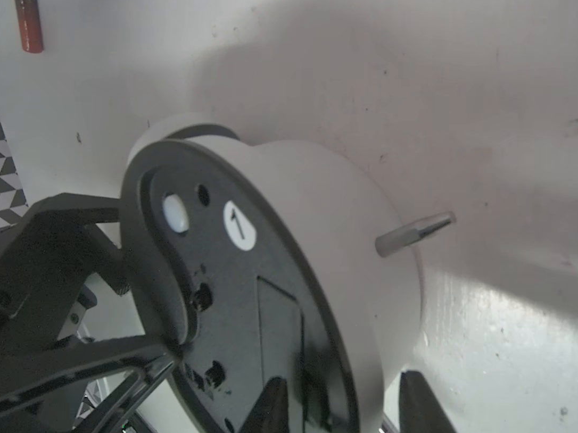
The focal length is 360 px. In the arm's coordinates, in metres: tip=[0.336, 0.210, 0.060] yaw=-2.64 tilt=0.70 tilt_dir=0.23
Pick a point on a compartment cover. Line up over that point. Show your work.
Compartment cover: at (280, 339)
Spot straight below the gripper: (321, 394)
Error right in the image ~ -0.011 m
Error up in the image ~ 0.013 m
Image right, in the arm's axes = (cos(yaw), sin(yaw)) = (cos(-2.64), sin(-2.64)) = (-0.877, -0.481)
Image up, in the arm's axes = (-sin(yaw), cos(yaw)) = (0.481, -0.877)
Move = error right * image right + error up * image up = -0.011 * (-0.877, -0.481) + 0.013 * (0.481, -0.877) = (0.016, -0.006) m
New position = tip + move = (0.336, 0.210) + (0.016, -0.006) = (0.352, 0.204) m
Distance to move = sqrt(0.016**2 + (-0.006)**2) = 0.017 m
Lined up to begin with (within 0.02 m)? 0.017 < 0.02, so yes
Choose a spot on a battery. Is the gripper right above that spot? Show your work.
Battery: at (27, 18)
Spot straight below the gripper: (321, 394)
Error right in the image ~ -0.341 m
Error up in the image ~ 0.118 m
Image right, in the arm's axes = (cos(yaw), sin(yaw)) = (cos(-2.64), sin(-2.64)) = (-0.877, -0.481)
Image up, in the arm's axes = (-sin(yaw), cos(yaw)) = (0.481, -0.877)
Move = error right * image right + error up * image up = -0.341 * (-0.877, -0.481) + 0.118 * (0.481, -0.877) = (0.356, 0.061) m
New position = tip + move = (0.336, 0.210) + (0.356, 0.061) = (0.692, 0.271) m
Distance to move = sqrt(0.356**2 + 0.061**2) = 0.361 m
Lined up (within 0.02 m)? 0.361 >= 0.02, so no
